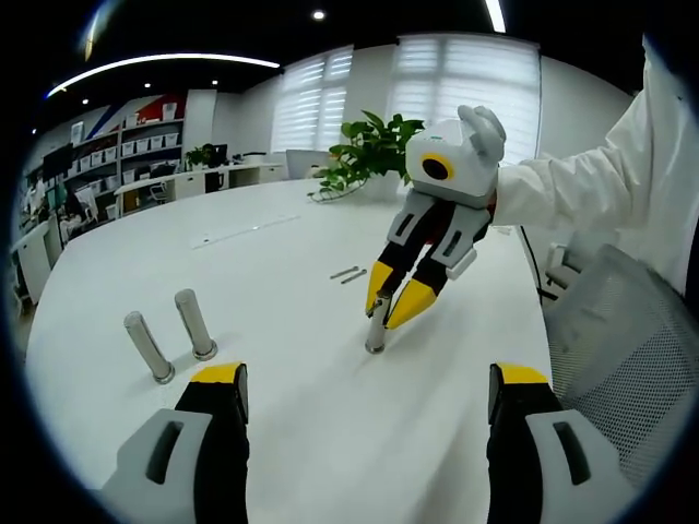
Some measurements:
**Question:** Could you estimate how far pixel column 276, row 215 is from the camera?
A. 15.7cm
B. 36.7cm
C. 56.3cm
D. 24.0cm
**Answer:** C

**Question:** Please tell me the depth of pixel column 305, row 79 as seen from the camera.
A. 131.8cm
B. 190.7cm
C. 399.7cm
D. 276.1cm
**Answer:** D

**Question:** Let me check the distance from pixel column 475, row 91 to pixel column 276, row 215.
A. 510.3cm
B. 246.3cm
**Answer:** B

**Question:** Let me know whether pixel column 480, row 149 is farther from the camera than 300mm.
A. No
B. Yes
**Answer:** A

